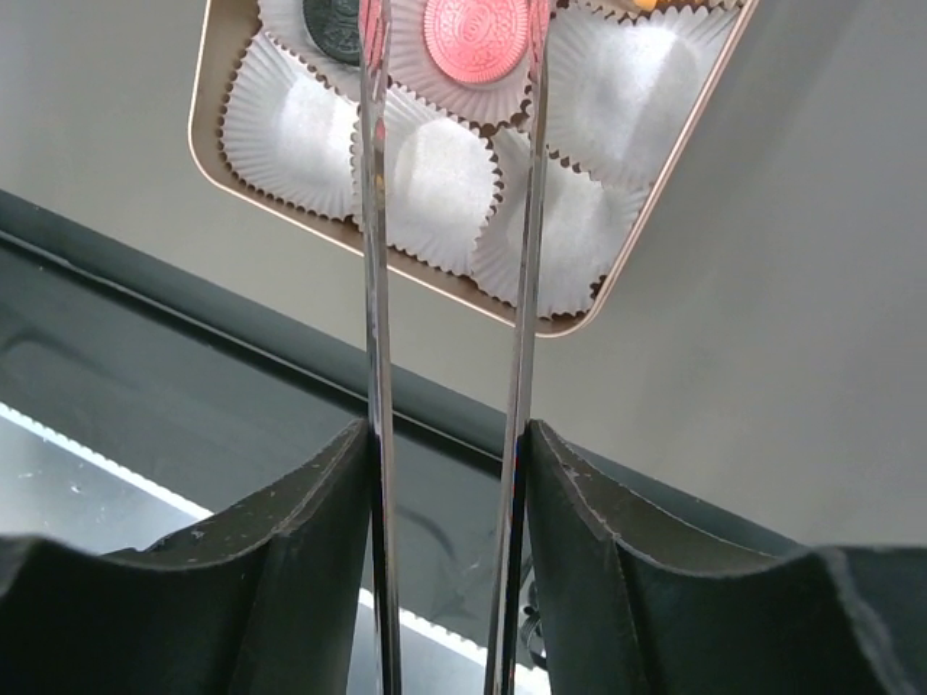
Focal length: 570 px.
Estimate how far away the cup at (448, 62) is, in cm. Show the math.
Real size: about 5.6 cm
Endpoints: (390, 62), (527, 62)
Size in pixels = 527 - 390 = 137 px
Depth = focal length * real size / size in pixels = 570 * 5.6 / 137 = 23.3 cm
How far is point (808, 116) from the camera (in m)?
0.220
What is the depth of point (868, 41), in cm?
20.7
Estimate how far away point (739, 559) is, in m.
0.061
